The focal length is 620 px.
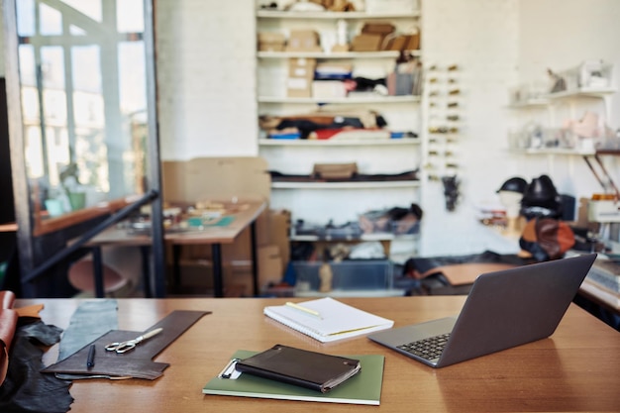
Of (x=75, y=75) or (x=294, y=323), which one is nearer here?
(x=294, y=323)

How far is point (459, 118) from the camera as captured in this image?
17.0 ft

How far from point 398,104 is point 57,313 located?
4.22 metres

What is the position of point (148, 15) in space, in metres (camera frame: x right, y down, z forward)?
(-0.97, -1.14, 3.68)

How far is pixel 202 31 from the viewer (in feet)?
16.9

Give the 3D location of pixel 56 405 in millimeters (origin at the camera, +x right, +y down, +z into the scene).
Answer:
(-454, 357, 1107)

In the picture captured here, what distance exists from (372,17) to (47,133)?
10.4ft

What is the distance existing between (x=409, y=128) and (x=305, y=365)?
450 centimetres

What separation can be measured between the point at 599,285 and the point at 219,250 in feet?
6.50

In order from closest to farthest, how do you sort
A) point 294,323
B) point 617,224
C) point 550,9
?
point 294,323
point 617,224
point 550,9

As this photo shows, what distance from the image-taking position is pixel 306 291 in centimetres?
497

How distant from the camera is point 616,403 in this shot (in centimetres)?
109

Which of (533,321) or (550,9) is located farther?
(550,9)

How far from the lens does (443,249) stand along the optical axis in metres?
5.27

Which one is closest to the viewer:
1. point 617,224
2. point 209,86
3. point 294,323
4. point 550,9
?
point 294,323

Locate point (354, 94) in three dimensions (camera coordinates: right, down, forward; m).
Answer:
(0.37, -0.94, 5.20)

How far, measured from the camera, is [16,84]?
240 cm

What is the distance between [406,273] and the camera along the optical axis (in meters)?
3.87

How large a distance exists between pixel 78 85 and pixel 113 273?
109 centimetres

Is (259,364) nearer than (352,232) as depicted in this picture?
Yes

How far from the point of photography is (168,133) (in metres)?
5.26

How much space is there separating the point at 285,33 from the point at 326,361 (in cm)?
457

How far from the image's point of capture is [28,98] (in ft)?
8.51
